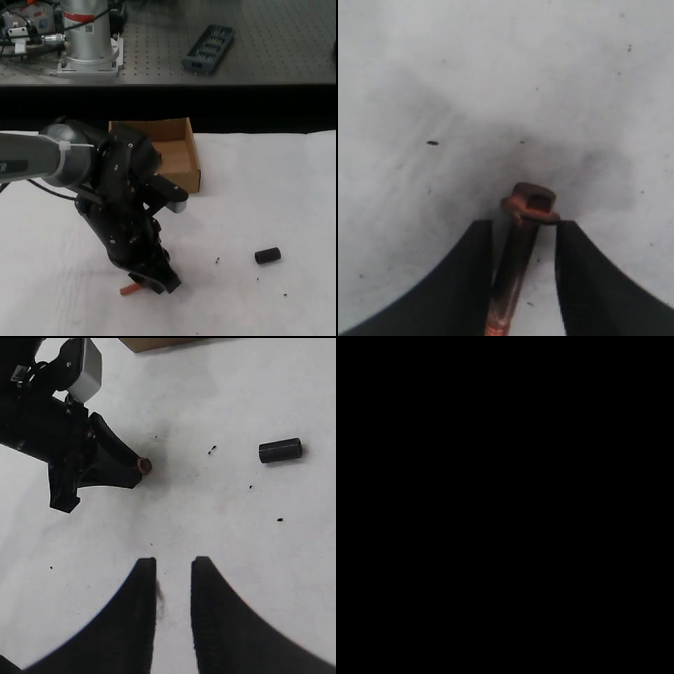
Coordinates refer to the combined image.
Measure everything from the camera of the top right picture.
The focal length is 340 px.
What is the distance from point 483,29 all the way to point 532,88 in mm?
25

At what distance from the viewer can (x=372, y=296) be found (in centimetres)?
11.4

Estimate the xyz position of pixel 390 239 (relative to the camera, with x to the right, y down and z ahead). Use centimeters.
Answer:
(-3.6, 2.3, 11.3)

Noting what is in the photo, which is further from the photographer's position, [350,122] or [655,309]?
[350,122]

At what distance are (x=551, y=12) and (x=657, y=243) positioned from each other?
9.7 cm

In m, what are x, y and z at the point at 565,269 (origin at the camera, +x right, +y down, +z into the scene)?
(0.017, 0.030, 0.101)

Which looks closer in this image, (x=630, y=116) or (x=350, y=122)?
(x=350, y=122)

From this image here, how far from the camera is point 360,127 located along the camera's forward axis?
106mm

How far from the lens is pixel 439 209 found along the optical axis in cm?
11.5

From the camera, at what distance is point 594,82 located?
0.121m

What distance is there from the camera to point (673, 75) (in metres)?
0.128

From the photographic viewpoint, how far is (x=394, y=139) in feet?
0.356

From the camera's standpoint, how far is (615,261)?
0.439ft

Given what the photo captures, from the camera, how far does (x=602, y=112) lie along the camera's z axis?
123mm

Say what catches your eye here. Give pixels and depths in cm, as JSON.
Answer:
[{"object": "bolt", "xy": [530, 202], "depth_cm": 10.8}]

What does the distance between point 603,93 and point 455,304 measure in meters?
0.087

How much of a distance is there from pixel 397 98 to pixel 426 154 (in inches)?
0.76

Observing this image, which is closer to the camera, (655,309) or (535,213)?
(655,309)
